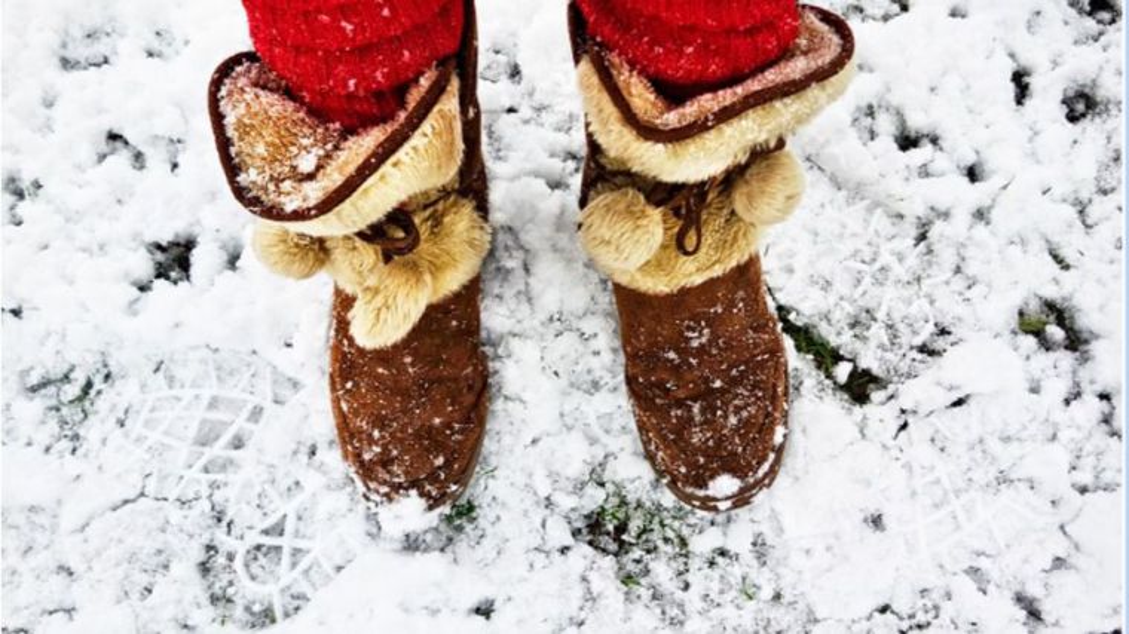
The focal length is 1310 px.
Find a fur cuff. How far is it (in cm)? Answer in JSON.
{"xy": [715, 112], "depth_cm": 71.4}
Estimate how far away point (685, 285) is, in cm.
86.9
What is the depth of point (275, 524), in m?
0.973
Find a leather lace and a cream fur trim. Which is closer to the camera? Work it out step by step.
Leather lace: at (690, 213), depth ~ 81.5 cm
Cream fur trim: at (709, 141), depth ~ 72.6 cm
Compare the depths: 72.6 < 81.5
Answer: cream fur trim
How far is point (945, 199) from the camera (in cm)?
104.0
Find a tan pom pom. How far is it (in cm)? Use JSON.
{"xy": [621, 230], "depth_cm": 82.3}
